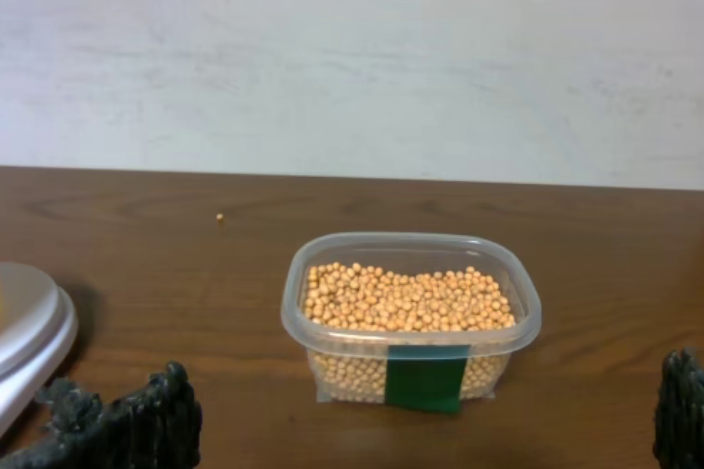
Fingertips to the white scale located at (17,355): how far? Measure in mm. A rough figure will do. My estimate: 292 mm.
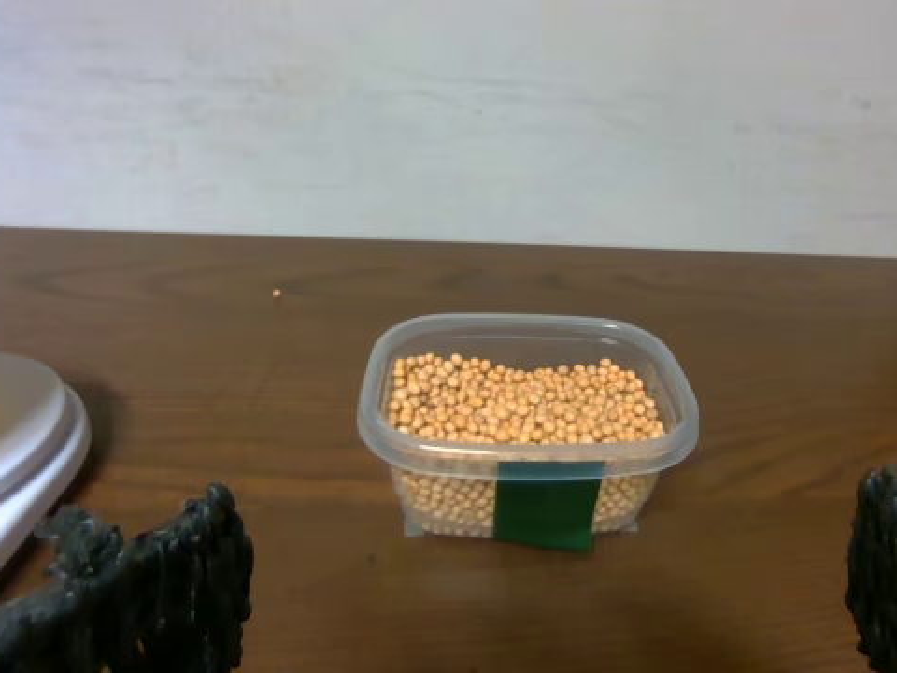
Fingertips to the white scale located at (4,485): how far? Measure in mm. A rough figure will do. My estimate: 291 mm.
